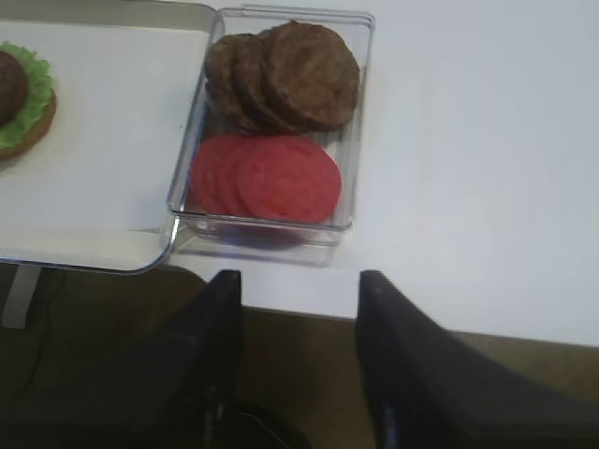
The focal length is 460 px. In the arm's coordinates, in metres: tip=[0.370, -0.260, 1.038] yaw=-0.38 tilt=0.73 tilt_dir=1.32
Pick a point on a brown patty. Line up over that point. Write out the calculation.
Brown patty: pixel (311, 79)
Going straight down, the gripper lands at: (334, 361)
Error right in the image ≈ -0.012 m
Error up in the image ≈ 0.207 m
Image right, in the arm's axes = (cos(yaw), sin(yaw)) = (cos(-0.38), sin(-0.38)) = (0.929, -0.371)
Image up, in the arm's axes = (-sin(yaw), cos(yaw)) = (0.371, 0.929)
Move = error right × image right + error up × image up = -0.012 × (0.929, -0.371) + 0.207 × (0.371, 0.929) = (0.066, 0.197) m
New position = tip + move = (0.370, -0.260) + (0.066, 0.197) = (0.436, -0.063) m
Distance to move = √(0.066² + 0.197²) = 0.208 m
Lined up to begin with (within 0.02 m)? 0.208 ≥ 0.02, so no
